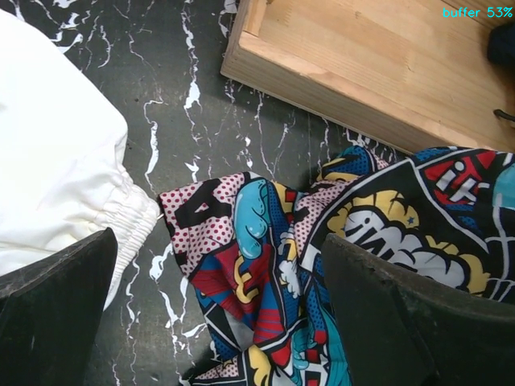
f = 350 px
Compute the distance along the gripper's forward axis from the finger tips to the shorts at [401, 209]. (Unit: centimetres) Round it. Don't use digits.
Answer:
eight centimetres
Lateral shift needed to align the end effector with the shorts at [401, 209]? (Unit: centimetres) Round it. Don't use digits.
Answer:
right: fourteen centimetres
